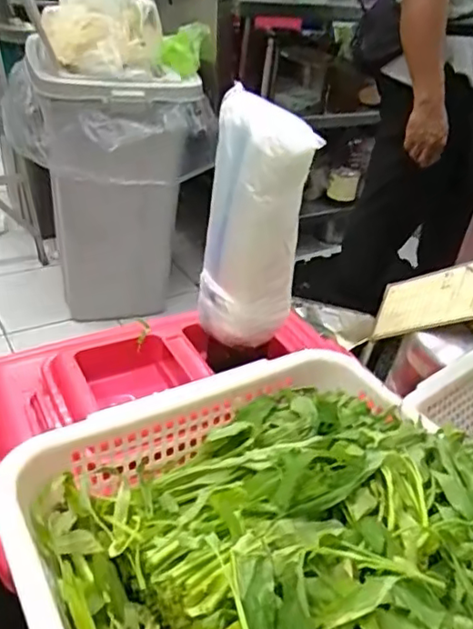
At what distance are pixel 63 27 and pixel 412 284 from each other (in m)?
1.027

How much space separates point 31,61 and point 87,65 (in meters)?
0.413

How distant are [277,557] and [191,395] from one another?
192 millimetres

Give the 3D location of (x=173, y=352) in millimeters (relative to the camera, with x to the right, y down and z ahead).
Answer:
(-75, 45, 715)

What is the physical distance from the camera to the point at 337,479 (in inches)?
16.06

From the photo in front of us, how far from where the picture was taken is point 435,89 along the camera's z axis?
1214 millimetres

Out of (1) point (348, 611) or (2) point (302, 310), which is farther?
(2) point (302, 310)

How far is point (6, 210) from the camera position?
1.878 meters

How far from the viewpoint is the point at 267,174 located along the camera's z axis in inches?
20.51

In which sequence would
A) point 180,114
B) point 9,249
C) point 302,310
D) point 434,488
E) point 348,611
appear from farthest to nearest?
point 9,249, point 180,114, point 302,310, point 434,488, point 348,611

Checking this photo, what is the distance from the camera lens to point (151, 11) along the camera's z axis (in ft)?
4.426

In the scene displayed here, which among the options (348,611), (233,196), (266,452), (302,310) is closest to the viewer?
(348,611)

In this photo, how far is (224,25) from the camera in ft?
4.800

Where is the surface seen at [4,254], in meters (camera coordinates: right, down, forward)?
(-0.792, -0.207, 2.057)

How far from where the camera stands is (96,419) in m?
0.477

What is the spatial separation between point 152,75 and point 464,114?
70.3 cm

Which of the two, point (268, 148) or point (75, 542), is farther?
point (268, 148)

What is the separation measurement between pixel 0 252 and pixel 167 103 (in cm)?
96.6

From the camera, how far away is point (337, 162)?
1.988 metres

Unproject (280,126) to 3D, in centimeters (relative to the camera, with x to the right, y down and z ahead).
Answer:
(3.9, -16.4, 51.8)

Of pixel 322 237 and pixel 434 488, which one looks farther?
pixel 322 237

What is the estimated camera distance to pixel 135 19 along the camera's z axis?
1.347 meters

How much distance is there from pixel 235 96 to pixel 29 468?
37.7 centimetres
